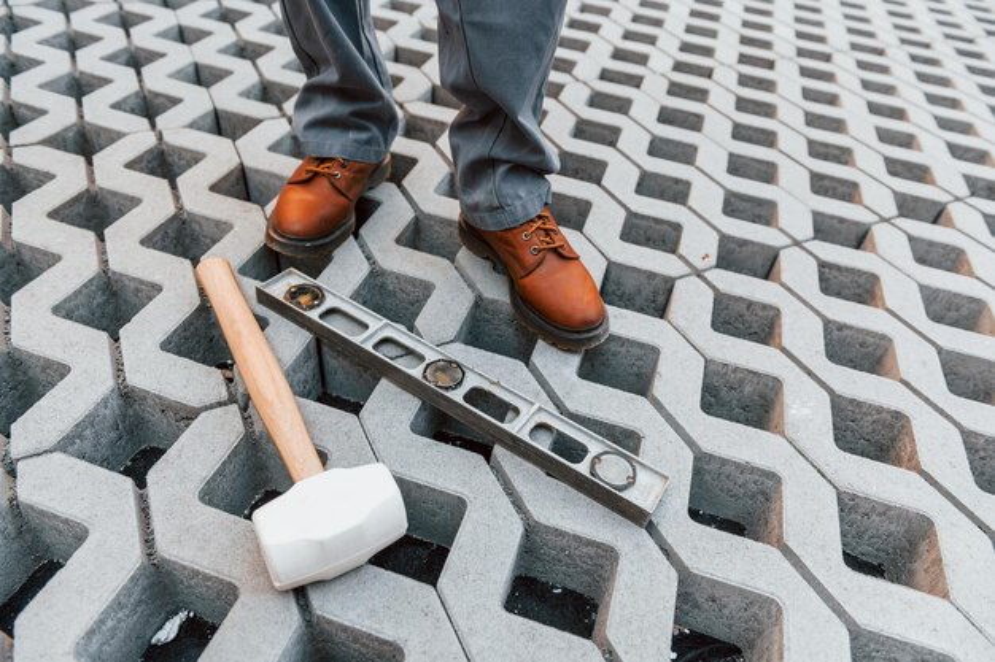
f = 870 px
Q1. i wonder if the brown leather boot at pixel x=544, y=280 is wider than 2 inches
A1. yes

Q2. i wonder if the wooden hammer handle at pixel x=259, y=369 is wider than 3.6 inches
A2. no

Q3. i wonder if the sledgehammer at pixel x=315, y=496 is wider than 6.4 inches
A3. no

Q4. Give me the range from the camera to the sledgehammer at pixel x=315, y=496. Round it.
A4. around 71 centimeters

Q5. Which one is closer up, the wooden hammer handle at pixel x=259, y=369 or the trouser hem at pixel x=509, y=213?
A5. the wooden hammer handle

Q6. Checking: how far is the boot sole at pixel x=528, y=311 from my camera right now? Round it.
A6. around 97 centimeters

